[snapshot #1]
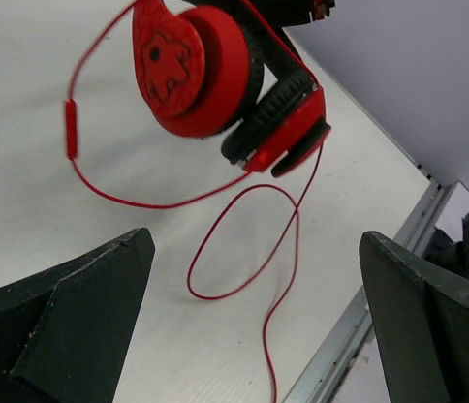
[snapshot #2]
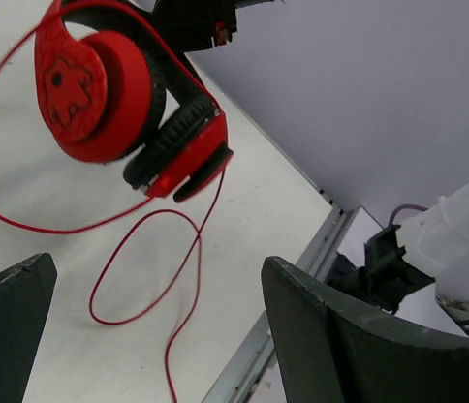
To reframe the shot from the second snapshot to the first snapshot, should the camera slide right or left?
left
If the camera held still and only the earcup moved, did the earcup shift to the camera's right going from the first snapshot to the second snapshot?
no
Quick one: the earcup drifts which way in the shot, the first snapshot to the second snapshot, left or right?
left
